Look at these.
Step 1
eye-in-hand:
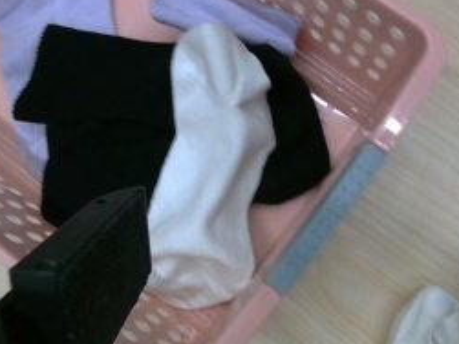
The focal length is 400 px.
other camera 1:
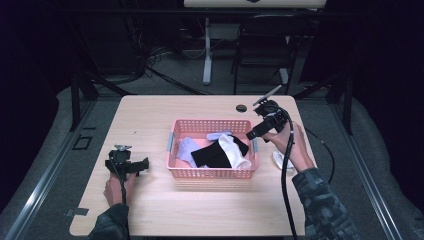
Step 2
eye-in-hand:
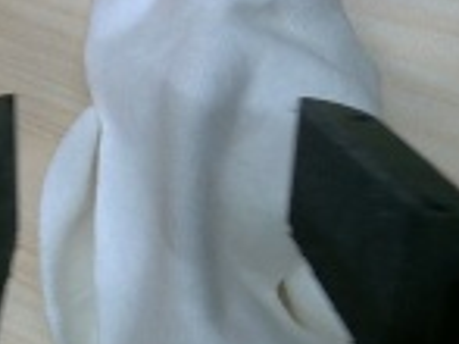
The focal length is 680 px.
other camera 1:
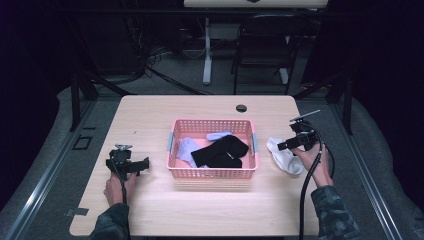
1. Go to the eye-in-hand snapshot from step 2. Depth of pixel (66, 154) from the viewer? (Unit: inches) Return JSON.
{"result_in": 6.7}
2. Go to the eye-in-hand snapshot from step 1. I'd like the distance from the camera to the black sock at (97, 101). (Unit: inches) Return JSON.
{"result_in": 10.2}
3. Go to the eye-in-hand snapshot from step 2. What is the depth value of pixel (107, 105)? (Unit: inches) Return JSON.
{"result_in": 6.5}
